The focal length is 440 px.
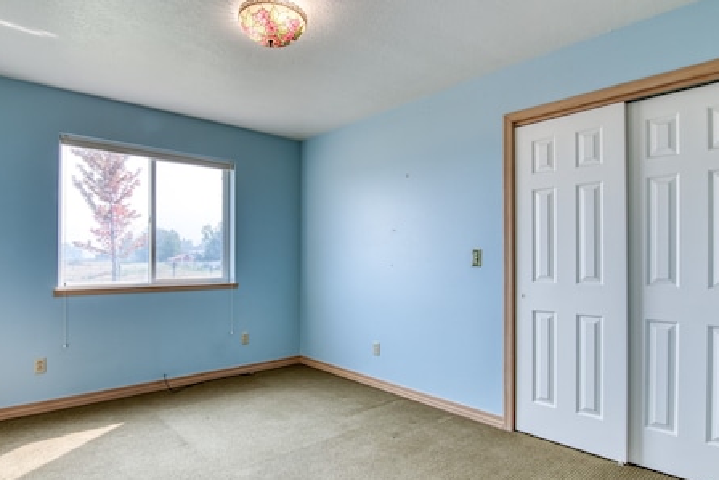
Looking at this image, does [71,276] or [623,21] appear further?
[71,276]

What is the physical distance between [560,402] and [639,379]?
443mm

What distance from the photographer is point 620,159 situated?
2713 millimetres

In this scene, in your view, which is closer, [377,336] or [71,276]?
[71,276]

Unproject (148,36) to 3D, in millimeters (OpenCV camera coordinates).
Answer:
(-1202, -1150, 2439)

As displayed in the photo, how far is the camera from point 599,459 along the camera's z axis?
104 inches

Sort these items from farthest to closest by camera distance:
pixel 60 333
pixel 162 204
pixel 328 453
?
pixel 162 204 → pixel 60 333 → pixel 328 453

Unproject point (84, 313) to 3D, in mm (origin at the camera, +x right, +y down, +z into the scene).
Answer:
(-2145, 575, 3167)

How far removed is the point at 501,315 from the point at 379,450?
1.23 m

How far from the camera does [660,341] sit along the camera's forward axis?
2567mm

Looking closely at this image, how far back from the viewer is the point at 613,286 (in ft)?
8.82

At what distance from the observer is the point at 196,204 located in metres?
3.97

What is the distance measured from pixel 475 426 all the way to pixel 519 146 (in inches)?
75.0

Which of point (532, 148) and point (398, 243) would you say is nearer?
point (532, 148)

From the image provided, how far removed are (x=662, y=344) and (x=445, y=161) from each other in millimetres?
1773

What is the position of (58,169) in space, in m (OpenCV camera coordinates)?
(-2.27, -0.53, 3.10)

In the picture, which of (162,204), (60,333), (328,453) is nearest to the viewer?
(328,453)

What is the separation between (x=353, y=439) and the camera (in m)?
2.75

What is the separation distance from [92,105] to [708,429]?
441 cm

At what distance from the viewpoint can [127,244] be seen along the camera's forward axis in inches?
136

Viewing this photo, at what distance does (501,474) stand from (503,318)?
3.36 feet

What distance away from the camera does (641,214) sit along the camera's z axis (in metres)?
2.66

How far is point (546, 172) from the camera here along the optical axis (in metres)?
3.00
